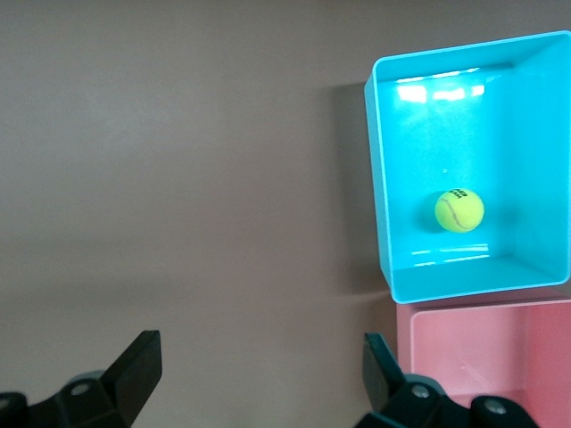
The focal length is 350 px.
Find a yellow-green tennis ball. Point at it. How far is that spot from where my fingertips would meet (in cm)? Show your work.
Where the fingertips would meet: pixel (264, 341), depth: about 16.4 cm
Yellow-green tennis ball: pixel (459, 209), depth: about 48.4 cm
Ahead = object depth - fingertip depth = 48.4 - 16.4 = 32.0 cm
Right of the fingertips: about 25.2 cm
Down from the fingertips: about -6.7 cm
Distance = sqrt(ahead^2 + right^2 + down^2) = sqrt(32.0^2 + 25.2^2 + (-6.7)^2) = 41.3 cm
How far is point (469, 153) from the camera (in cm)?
52.9
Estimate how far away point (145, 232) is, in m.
0.55
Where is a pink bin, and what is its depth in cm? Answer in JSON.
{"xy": [498, 343], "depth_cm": 58.5}
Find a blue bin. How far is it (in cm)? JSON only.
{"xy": [473, 116], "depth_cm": 51.8}
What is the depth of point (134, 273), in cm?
56.6
